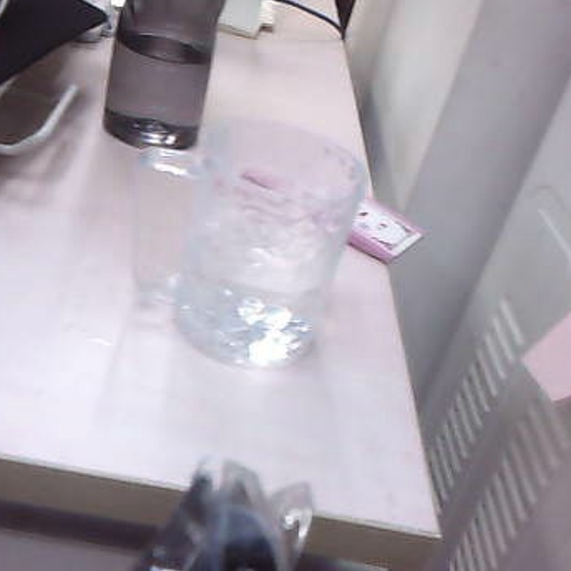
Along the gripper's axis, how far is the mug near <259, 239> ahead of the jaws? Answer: About 21.8 centimeters.
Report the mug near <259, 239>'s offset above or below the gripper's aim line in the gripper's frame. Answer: Down 9.7 centimeters.
